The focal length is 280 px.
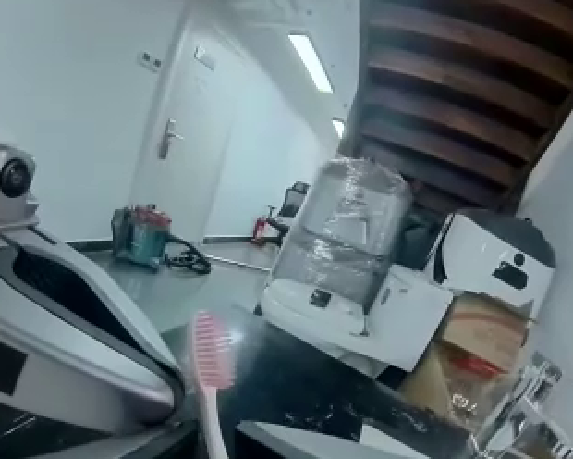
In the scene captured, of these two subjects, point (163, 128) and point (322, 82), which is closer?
point (163, 128)

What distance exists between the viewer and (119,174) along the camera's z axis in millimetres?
1942

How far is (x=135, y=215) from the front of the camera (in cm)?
191.1

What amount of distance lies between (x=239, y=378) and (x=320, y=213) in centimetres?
131.0

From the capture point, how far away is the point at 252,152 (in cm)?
357.9

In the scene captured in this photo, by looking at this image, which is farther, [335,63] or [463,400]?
[335,63]

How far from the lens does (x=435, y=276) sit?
1.337 meters

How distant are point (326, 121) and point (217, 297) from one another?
4.373m

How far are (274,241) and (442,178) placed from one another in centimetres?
293.7

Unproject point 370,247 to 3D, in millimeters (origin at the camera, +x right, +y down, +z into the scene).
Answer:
(433, 82, 1455)

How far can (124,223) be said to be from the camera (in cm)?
190.5

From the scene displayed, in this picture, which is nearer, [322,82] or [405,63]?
[405,63]

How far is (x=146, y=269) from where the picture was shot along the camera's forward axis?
199.4cm

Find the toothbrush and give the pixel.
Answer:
(209, 380)

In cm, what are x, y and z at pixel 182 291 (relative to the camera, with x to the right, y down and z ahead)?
(-75.9, 44.2, 189.3)

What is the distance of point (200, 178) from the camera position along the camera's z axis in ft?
9.310

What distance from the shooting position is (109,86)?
164.9 cm

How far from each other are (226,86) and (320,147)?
3.099 meters
